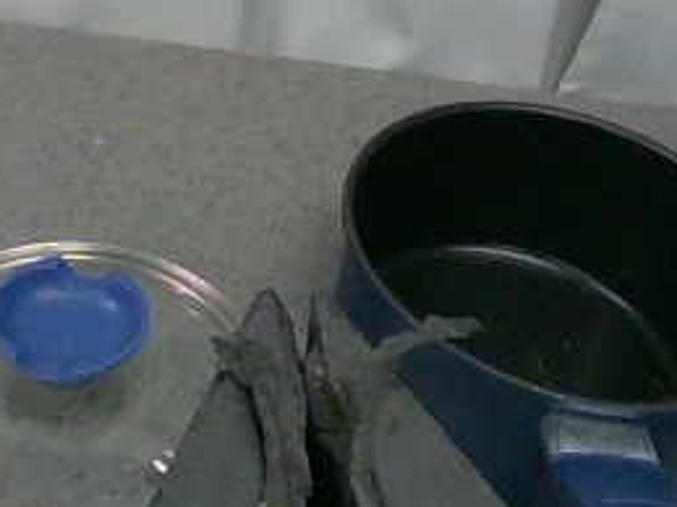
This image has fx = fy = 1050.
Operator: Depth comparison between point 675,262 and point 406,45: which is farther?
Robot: point 406,45
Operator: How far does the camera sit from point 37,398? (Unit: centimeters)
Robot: 41.9
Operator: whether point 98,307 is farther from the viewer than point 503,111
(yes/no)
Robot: No.
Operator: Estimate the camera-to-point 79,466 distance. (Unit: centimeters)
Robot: 39.9
